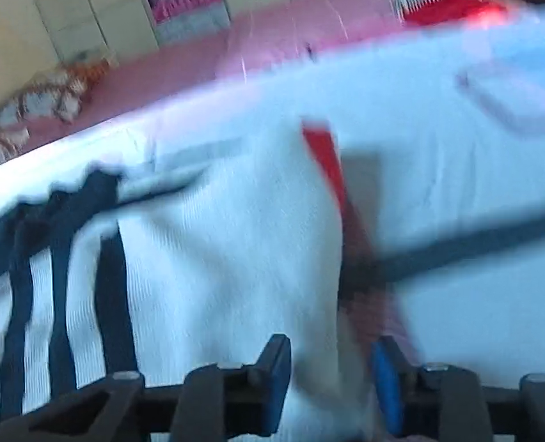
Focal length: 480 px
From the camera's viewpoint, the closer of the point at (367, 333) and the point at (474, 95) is the point at (367, 333).
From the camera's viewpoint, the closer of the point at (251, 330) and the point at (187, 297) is the point at (251, 330).
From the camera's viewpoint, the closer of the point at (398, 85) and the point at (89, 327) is the point at (89, 327).
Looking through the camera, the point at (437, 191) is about two hundred thirty-six millimetres away.
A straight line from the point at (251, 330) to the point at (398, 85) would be two hundred fifty millimetres long.
